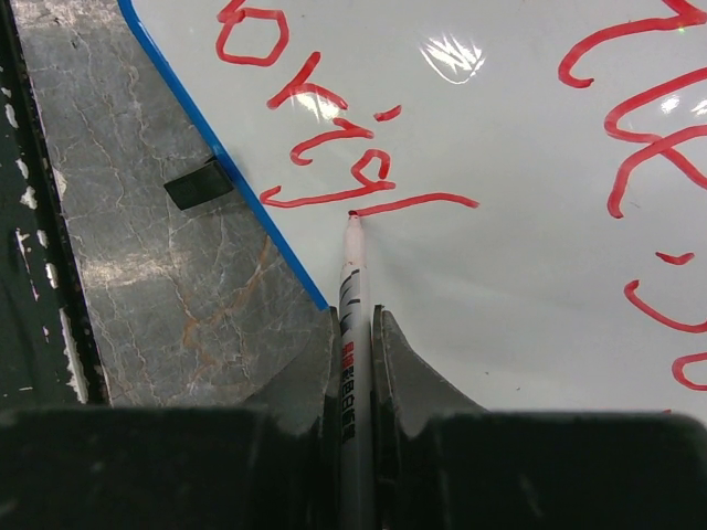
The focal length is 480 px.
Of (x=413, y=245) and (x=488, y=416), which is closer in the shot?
(x=488, y=416)

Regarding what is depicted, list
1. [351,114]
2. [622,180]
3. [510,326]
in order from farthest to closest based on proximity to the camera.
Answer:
[510,326] → [351,114] → [622,180]

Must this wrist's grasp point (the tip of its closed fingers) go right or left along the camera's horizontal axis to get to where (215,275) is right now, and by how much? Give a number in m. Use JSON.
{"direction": "left", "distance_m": 0.068}

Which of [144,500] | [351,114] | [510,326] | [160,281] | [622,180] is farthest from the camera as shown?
[160,281]

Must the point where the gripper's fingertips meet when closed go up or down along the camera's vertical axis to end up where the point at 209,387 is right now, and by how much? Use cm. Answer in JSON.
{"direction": "down", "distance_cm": 4.3}

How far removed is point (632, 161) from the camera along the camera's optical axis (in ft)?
0.46

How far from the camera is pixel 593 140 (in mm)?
142

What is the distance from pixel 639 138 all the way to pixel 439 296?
0.09 m

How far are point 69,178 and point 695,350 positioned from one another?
0.25 meters

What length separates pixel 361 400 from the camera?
0.10 meters

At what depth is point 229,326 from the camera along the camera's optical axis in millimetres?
235

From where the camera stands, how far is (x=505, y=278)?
0.18 metres

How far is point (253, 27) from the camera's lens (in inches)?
6.42

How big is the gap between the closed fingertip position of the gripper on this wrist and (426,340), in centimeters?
6.6

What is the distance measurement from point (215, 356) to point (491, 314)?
134mm

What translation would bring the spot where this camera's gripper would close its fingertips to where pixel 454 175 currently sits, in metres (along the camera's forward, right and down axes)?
(0.015, 0.032, -0.048)

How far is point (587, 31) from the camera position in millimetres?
129

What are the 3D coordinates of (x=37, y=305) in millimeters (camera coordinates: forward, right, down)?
(211, -138, 18)

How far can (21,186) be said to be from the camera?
0.657 ft

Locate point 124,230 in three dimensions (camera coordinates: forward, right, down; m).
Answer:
(0.214, -0.102, -0.015)

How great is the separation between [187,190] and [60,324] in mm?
87

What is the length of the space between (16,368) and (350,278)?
16.3 cm

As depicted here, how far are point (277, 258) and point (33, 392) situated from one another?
4.89 inches

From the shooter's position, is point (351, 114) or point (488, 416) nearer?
point (488, 416)

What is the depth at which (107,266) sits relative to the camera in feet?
0.71

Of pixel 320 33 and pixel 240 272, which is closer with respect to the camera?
pixel 320 33

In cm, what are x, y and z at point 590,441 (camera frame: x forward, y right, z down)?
(3.3, 1.7, 1.2)
